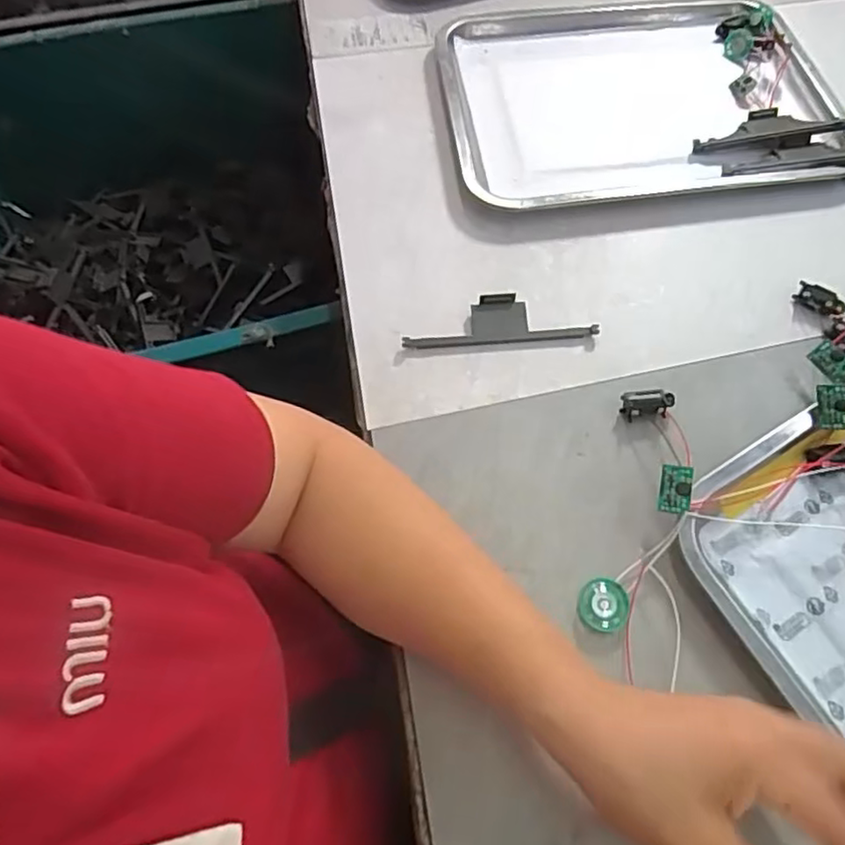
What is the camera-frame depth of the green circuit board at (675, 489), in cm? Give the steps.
Edge pixels: (678, 464), (672, 514)
True span across the view ≈ 3.0 cm
Span in the image = sqrt((678 - 672)^2 + (514 - 464)^2) = 50 px
Focal length ≈ 640 px
Distance from the camera = focal length * true span / span in the image = 640 * 3.0 / 50 = 38.4 cm
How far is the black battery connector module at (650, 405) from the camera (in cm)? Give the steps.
Edge pixels: (618, 408), (675, 403)
True span across the view ≈ 3.8 cm
Span in the image = sqrt((675 - 618)^2 + (408 - 403)^2) = 57 px
Distance from the camera = focal length * true span / span in the image = 640 * 3.8 / 57 = 42.7 cm
